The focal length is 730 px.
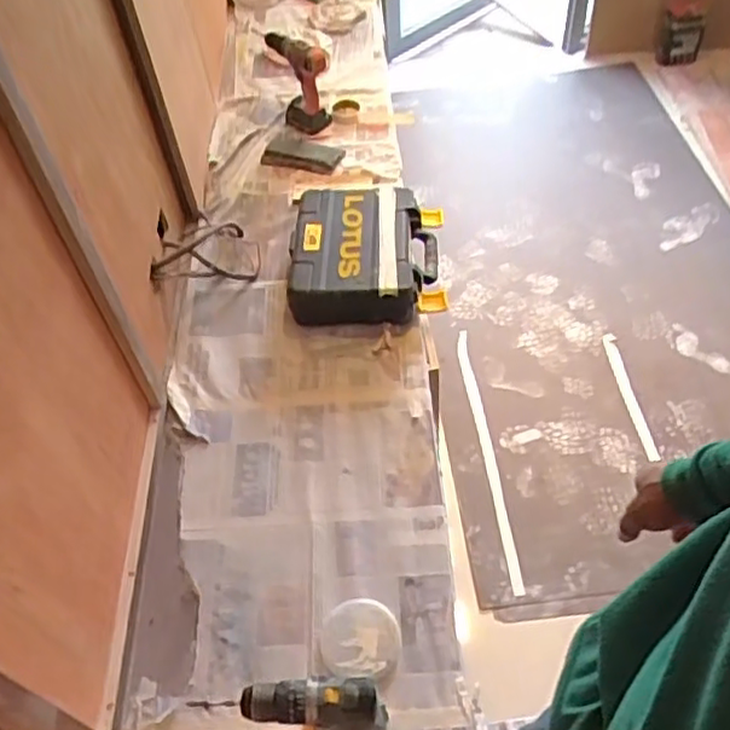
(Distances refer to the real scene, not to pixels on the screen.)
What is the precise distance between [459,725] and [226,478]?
555 mm

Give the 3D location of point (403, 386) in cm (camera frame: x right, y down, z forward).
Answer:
(7.0, 3.9, 134.8)

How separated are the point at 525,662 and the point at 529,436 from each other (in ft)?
2.006

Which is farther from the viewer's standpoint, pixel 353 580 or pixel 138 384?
pixel 138 384

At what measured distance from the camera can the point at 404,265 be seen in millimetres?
1405

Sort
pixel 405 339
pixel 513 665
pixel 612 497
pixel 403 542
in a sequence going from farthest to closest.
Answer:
pixel 612 497 > pixel 513 665 > pixel 405 339 > pixel 403 542

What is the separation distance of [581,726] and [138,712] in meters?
0.768

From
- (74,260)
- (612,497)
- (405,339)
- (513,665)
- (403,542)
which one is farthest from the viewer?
(612,497)

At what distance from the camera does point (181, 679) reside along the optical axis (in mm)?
1080

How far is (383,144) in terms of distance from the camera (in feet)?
5.731

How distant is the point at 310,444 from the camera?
1303 millimetres

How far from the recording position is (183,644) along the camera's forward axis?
110.7 cm

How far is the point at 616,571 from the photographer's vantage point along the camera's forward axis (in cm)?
185.7

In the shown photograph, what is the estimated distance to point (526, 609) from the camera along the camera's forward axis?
183.3 cm

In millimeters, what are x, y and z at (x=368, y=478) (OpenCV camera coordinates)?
(5, 194, 1254)

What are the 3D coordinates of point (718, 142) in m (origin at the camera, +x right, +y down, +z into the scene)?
(1.222, -0.771, 2.528)

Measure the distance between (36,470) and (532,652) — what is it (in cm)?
132.8

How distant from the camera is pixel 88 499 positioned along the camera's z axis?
1.038 metres

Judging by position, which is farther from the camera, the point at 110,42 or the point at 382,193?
the point at 382,193

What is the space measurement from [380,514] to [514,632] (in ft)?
2.625

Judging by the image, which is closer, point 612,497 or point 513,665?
point 513,665

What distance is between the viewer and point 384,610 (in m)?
1.120

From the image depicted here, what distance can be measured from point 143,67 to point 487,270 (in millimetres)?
1305
